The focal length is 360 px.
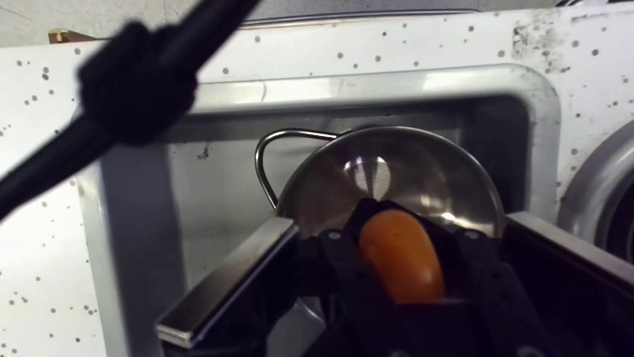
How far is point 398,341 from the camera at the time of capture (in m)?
0.071

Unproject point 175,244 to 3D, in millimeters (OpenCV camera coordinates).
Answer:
(-110, 50, 282)

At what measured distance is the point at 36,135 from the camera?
221 millimetres

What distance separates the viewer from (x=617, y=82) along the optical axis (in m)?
0.190

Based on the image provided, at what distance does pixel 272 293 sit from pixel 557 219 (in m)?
0.171

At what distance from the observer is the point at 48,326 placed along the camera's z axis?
26.0cm

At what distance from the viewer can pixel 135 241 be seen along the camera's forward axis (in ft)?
0.788

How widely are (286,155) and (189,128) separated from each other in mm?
73

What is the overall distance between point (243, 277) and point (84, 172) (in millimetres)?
162

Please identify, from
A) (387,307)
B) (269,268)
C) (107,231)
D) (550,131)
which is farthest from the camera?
(107,231)

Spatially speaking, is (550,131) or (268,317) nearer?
(268,317)

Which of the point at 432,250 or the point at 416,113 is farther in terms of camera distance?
the point at 416,113

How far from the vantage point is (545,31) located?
18.9cm

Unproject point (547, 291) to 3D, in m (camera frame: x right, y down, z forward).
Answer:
(0.065, 0.031, 0.102)

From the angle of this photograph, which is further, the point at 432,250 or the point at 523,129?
the point at 523,129

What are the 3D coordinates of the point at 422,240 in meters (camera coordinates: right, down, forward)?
(0.035, 0.020, 0.120)

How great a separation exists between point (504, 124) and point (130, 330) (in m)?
0.256

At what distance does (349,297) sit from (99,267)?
191 millimetres

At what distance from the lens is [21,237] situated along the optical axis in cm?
24.9

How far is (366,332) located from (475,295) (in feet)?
0.102

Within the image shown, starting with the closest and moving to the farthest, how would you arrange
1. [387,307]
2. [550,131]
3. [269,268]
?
[387,307]
[269,268]
[550,131]

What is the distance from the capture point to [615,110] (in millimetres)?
191

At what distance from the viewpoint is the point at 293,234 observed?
0.120 metres
